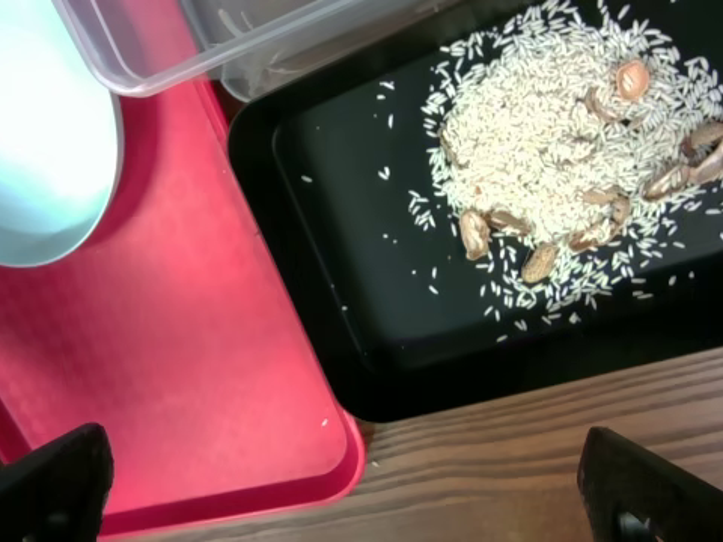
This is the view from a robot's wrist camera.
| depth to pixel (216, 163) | 29cm |
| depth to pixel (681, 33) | 22cm |
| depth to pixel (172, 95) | 28cm |
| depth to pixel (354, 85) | 25cm |
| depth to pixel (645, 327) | 26cm |
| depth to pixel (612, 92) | 23cm |
